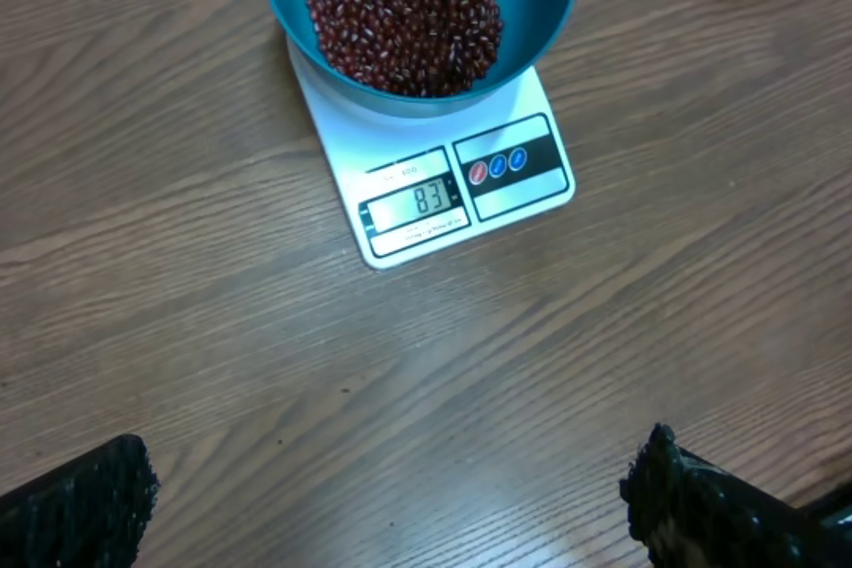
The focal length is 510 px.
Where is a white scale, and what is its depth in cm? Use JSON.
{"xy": [448, 175], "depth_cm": 33.7}
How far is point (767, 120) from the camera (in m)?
0.379
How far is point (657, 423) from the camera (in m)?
0.351
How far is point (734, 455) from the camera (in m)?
0.355
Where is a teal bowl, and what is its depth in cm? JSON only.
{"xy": [543, 29], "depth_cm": 28.0}
